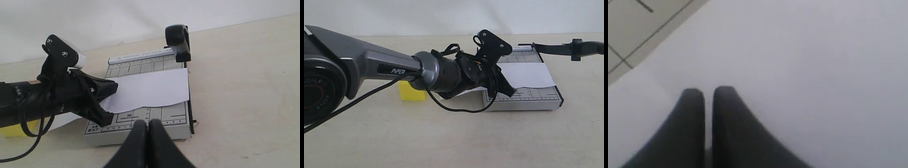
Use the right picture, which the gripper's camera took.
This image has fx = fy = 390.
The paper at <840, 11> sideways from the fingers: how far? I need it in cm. Right: 5.0 cm.
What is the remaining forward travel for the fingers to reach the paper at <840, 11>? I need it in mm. 33 mm.
